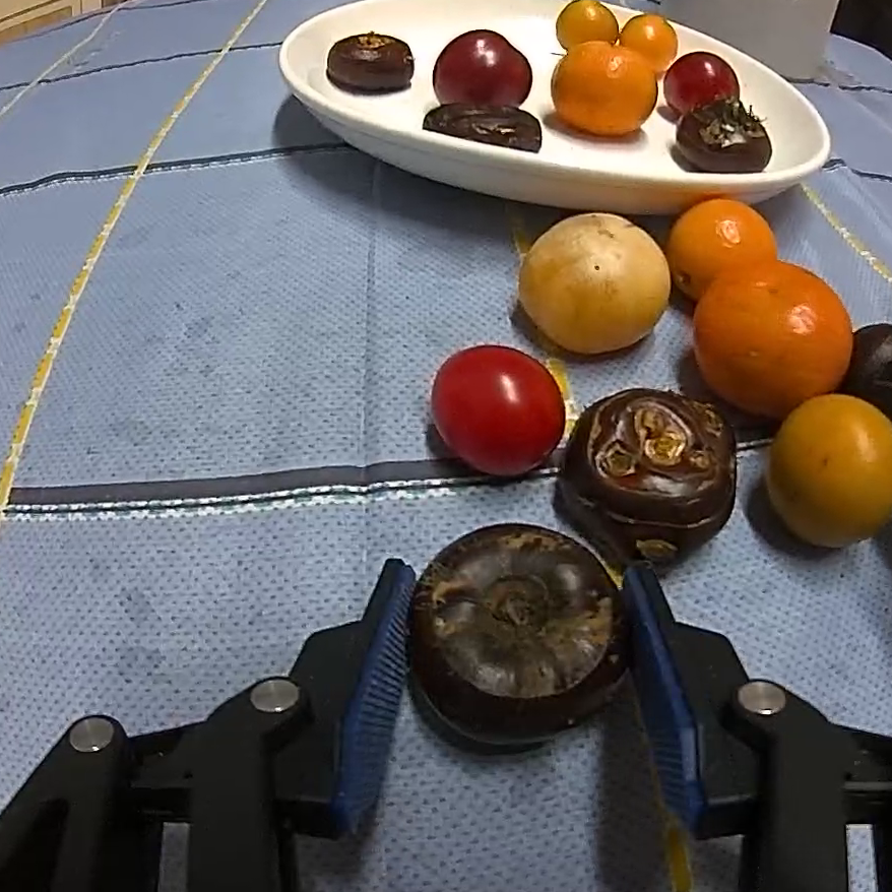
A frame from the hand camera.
- To move the white oval plate located at 635,177 farther from the middle of the picture, which way would it have to go, left or right?
- Right
- Is a left pan the correct fix for the white oval plate located at 635,177 being off-centre?
- No
- To lose sight of the blue checked cloth located at 223,460 as quickly as possible by panning, which way should the camera go, right or left?
- Right
